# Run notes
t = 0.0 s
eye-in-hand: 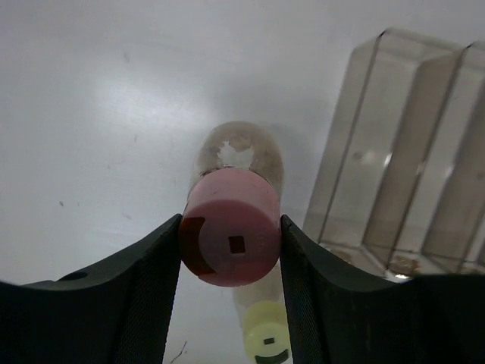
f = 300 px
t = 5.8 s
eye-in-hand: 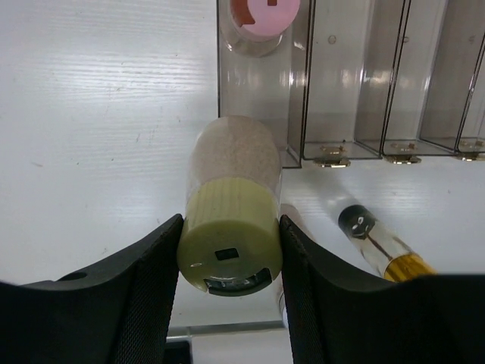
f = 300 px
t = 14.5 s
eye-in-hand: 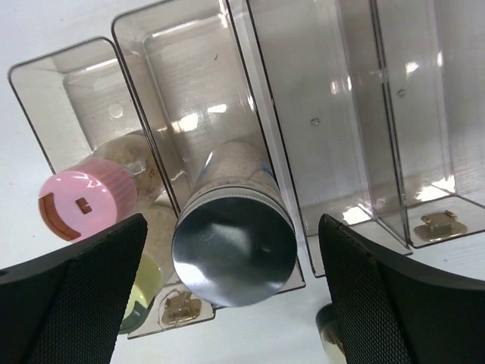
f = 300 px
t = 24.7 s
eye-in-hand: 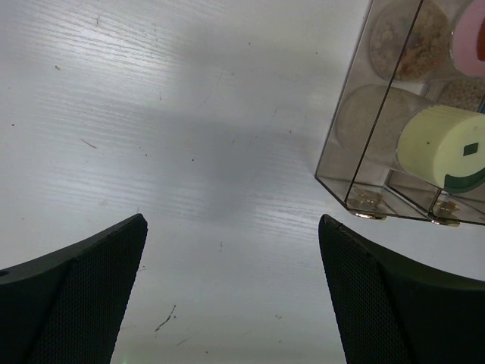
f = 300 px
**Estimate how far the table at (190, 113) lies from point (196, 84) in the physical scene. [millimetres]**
23

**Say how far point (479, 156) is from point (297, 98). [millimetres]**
133

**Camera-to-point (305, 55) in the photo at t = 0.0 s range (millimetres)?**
309

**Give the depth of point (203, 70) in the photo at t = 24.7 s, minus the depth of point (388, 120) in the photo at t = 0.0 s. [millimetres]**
-102

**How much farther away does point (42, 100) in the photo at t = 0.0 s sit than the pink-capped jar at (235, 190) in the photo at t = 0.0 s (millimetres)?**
173

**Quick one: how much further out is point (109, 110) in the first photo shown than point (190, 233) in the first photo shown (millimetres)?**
181

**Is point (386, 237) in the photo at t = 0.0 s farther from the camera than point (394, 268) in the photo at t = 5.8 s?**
Yes.

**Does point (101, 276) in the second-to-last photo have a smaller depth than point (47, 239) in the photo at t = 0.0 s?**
Yes.

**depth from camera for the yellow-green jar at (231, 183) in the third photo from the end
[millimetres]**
137

